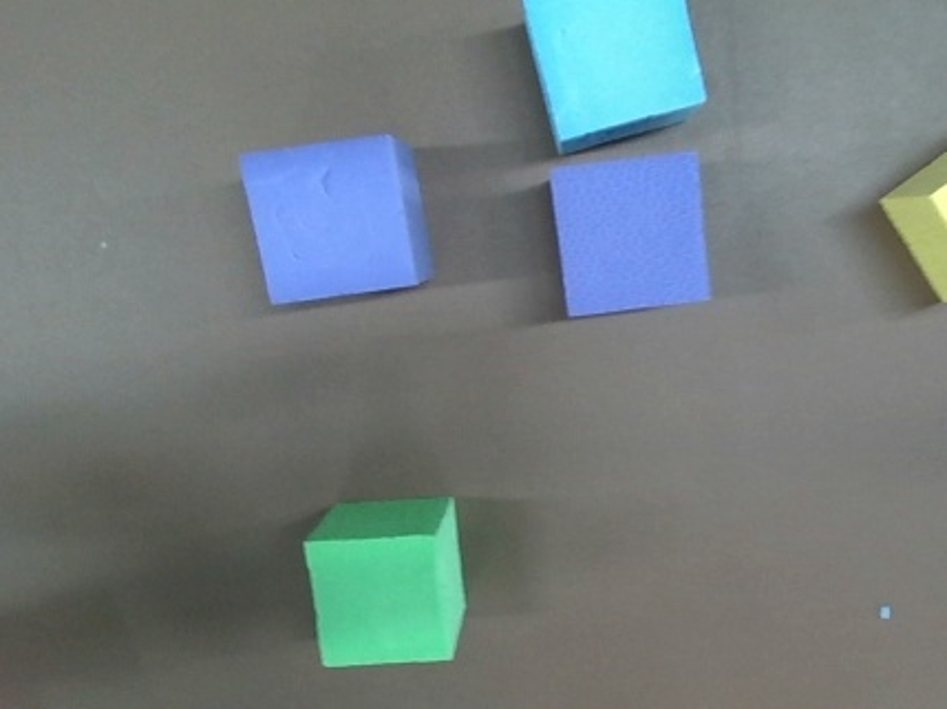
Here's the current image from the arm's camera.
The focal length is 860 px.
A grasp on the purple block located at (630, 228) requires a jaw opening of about 2.4 in.
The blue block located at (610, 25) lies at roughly 13.0 in from the camera.
